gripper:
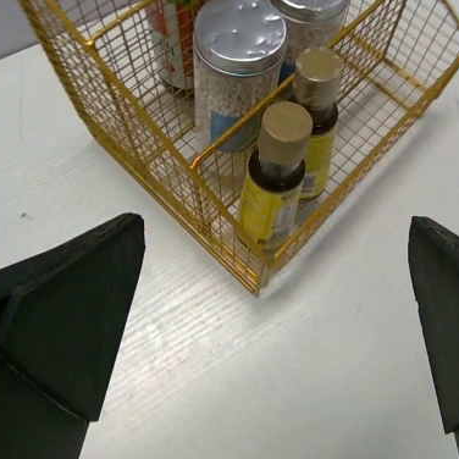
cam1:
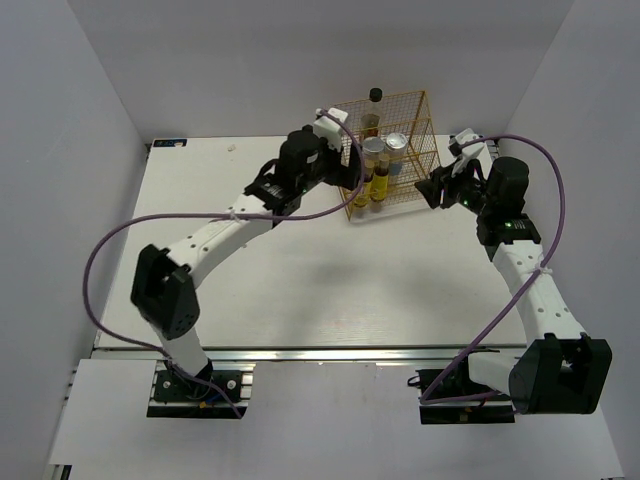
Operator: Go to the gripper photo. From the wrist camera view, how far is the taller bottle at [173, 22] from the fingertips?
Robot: 23.9cm.
